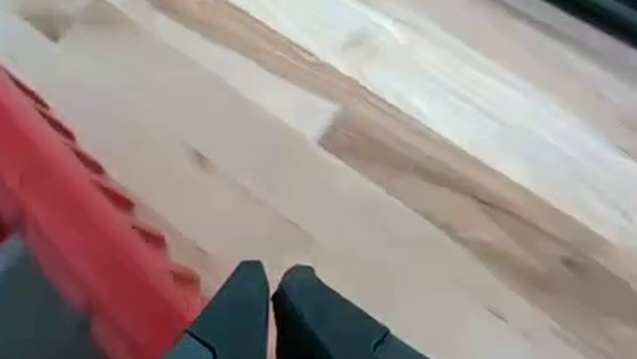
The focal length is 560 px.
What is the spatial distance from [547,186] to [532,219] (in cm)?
2.1

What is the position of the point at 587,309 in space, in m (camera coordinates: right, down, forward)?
(0.139, 0.068, 0.319)

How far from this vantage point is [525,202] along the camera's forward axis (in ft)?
1.096

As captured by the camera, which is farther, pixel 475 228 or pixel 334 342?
pixel 475 228

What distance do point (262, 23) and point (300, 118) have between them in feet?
0.234

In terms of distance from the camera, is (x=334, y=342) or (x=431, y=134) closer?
(x=334, y=342)

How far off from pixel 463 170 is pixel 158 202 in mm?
182

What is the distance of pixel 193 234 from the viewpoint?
0.335 m

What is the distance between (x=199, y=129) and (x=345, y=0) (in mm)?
124

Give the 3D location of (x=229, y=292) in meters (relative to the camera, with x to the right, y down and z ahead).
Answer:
(-0.014, 0.018, 0.087)

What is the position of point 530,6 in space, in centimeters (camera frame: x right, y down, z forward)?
(12.5, -10.4, 36.4)

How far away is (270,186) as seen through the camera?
0.341 metres

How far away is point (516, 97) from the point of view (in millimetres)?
350

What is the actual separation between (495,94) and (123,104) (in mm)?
230

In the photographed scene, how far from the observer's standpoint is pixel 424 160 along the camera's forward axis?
0.342 metres

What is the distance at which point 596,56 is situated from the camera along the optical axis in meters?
0.354

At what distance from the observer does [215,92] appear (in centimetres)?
35.8

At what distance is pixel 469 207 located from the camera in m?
0.334

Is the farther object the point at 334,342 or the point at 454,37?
the point at 454,37

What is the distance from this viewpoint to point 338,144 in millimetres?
346

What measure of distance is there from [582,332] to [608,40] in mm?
167
